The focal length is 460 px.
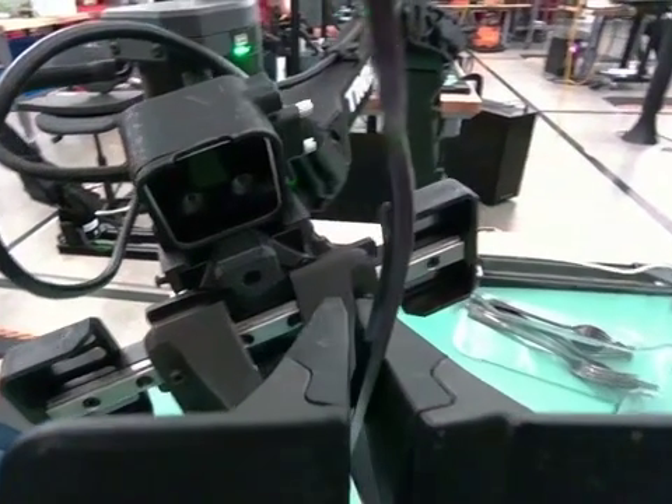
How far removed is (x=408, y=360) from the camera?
0.075 m

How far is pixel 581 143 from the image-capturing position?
4025mm

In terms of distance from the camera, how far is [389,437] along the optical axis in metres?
0.074

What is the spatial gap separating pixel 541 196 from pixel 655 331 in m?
2.558

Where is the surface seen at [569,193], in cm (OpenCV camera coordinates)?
(151.3, -38.0, 306.6)

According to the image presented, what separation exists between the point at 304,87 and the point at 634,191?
11.414 feet

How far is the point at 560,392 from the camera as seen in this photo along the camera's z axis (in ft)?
1.786

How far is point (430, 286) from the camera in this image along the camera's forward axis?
8.07 inches

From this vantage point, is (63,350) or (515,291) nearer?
(63,350)

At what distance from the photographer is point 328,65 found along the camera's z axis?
1.156 feet

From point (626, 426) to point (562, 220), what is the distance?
9.900 feet

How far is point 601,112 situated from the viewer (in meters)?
4.638

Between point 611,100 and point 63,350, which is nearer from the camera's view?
point 63,350

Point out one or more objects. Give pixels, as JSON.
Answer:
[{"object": "dark stem", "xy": [394, 196]}]

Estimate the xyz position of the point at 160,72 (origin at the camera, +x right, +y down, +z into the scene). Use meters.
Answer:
(-0.078, -0.080, 0.195)

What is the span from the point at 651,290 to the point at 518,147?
2.113m

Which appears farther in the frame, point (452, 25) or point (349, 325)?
point (452, 25)

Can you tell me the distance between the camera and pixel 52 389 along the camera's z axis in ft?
0.536
